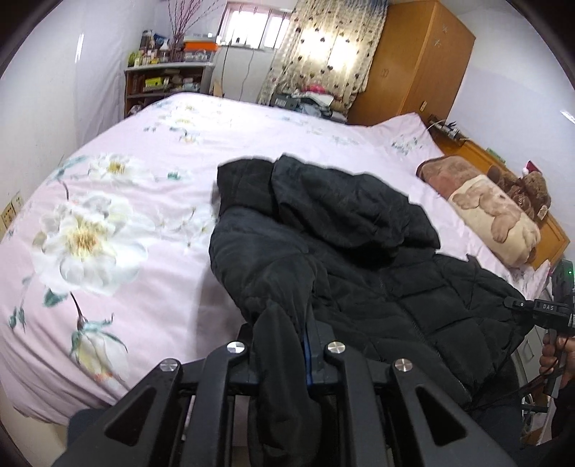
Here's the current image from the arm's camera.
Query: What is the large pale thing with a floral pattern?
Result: It is a bedspread or sheet covering a bed.
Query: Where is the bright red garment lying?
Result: The garment lying on the bed is black, not red.
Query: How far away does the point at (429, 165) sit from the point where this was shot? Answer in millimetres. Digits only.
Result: 933
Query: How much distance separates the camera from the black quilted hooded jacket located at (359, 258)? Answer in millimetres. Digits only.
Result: 300
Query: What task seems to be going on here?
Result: Someone seems to be spreading out or folding a garment on a bed.
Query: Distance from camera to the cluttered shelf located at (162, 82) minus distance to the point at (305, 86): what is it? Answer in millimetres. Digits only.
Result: -425
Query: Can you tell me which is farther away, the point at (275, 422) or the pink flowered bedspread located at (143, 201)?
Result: pink flowered bedspread located at (143, 201)
